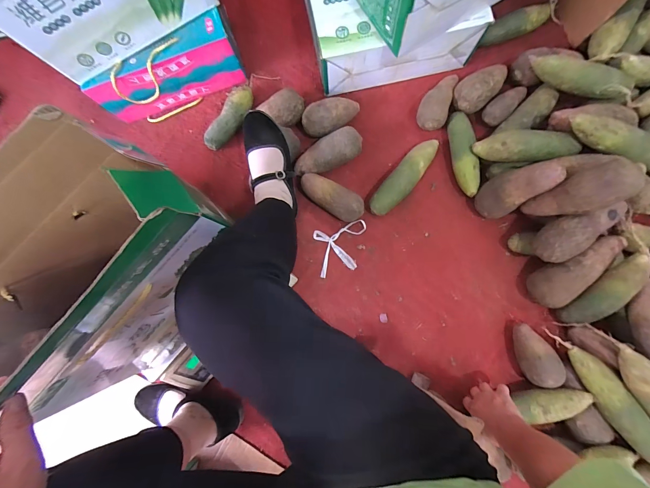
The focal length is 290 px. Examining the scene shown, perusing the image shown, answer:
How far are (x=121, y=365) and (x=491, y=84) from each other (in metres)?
0.90

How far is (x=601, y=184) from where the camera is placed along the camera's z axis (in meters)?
0.48

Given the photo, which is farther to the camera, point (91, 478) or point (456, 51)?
point (456, 51)

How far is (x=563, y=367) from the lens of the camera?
1.865 feet

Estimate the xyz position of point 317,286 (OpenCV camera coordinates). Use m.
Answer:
(-0.016, 0.099, 0.682)

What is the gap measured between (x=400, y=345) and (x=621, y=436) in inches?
16.16

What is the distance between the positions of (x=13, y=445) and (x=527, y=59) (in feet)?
3.23

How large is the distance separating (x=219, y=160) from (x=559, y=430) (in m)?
0.95

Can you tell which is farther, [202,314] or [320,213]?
[320,213]

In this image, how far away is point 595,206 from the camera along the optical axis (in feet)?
1.64

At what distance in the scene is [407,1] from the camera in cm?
47.3

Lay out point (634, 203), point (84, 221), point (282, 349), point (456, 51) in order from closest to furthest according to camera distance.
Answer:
point (282, 349) → point (84, 221) → point (634, 203) → point (456, 51)

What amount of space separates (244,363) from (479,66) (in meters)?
0.83

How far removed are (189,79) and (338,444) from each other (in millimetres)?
792

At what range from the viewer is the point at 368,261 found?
0.69 meters

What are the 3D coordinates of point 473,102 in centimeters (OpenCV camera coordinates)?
(32.8, -31.1, 64.4)

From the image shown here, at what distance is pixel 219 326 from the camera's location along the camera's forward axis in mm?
272

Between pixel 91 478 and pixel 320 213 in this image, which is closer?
pixel 91 478

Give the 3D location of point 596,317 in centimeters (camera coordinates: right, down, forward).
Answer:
(53.0, 14.3, 57.0)

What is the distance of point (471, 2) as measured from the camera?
0.55 m

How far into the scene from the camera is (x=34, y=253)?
0.36 meters

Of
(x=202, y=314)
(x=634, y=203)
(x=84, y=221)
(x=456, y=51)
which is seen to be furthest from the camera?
(x=456, y=51)

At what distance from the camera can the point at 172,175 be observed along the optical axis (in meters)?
0.36
